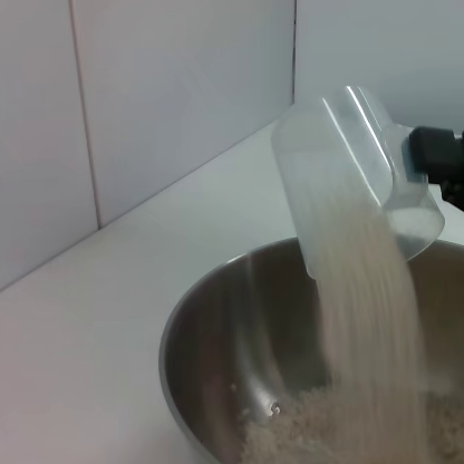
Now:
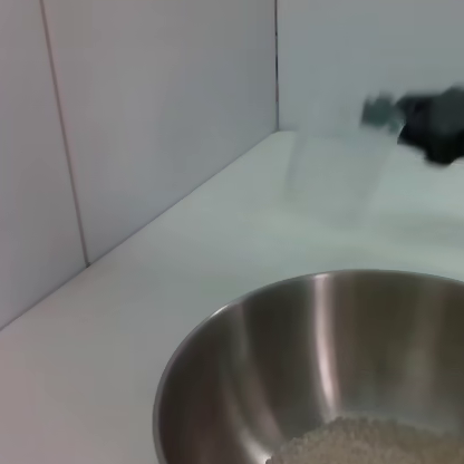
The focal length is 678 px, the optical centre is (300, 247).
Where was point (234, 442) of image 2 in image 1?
[241, 387]
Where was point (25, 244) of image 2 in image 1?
[41, 200]
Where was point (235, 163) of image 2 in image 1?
[250, 139]
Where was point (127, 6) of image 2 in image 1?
out of view
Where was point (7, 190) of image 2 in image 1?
[26, 144]
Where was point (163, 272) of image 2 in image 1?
[175, 236]
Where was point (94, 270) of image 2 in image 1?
[106, 232]
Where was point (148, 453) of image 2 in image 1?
[155, 400]
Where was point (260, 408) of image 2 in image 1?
[265, 360]
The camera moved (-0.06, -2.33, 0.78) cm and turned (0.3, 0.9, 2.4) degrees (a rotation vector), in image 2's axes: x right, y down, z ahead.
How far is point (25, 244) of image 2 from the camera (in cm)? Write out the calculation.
In image 1: (41, 200)
Lens distortion: small
With the camera's turn undone = (41, 200) rotated by (-0.3, -0.9, -2.4) degrees = (27, 214)
Disparity in y = 214 - 244 = -30 px
Pixels from centre = 214 - 247 = -33 px
Depth = (focal length × move down - pixels from centre × move ahead) / disparity = (678 × (-2.33) - (-33) × 0.78) / (-30) = (-1579.74 - (-25.74)) / (-30) = -1554 / (-30) = 51.8 cm
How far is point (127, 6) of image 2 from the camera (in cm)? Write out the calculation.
In image 1: out of view, so can't triangulate
Estimated depth ≈ 57.5 cm
